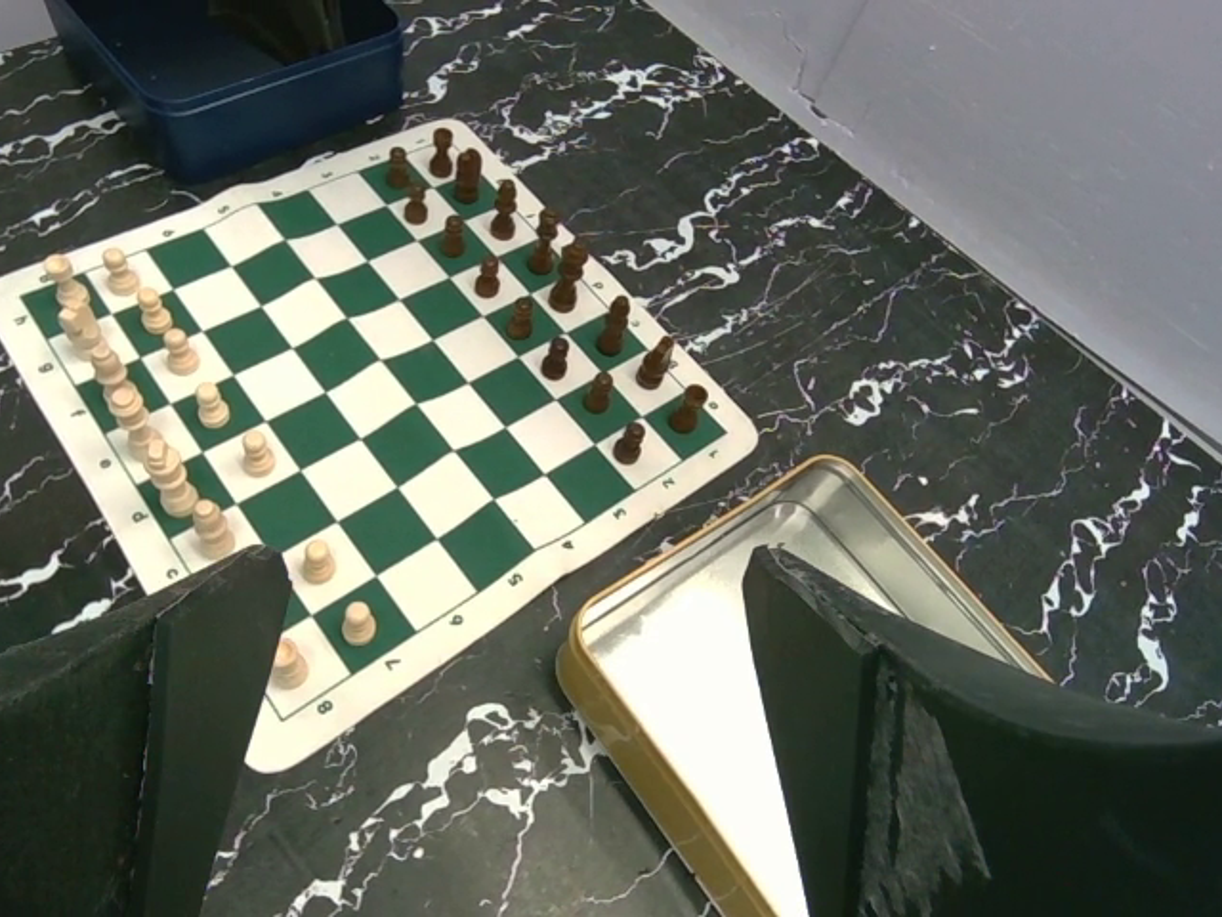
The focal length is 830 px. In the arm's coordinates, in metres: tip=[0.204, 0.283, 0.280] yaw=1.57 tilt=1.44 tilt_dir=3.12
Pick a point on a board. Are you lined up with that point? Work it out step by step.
Board: at (447, 472)
Where the gripper would land, going straight down: (454, 823)
Error right in the image ≈ -0.012 m
Error up in the image ≈ 0.179 m
Image right, in the arm's axes = (cos(yaw), sin(yaw)) = (cos(1.57), sin(1.57)) = (0.001, 1.000)
Image up, in the arm's axes = (-sin(yaw), cos(yaw)) = (-1.000, 0.001)
Move = error right · image right + error up · image up = -0.012 · (0.001, 1.000) + 0.179 · (-1.000, 0.001) = (-0.179, -0.012) m
Target = tip + move = (0.204, 0.283) + (-0.179, -0.012) = (0.025, 0.271) m
Distance to move = √((-0.179)² + (-0.012)²) = 0.179 m
Lined up (within 0.02 m)? 0.179 ≥ 0.02, so no
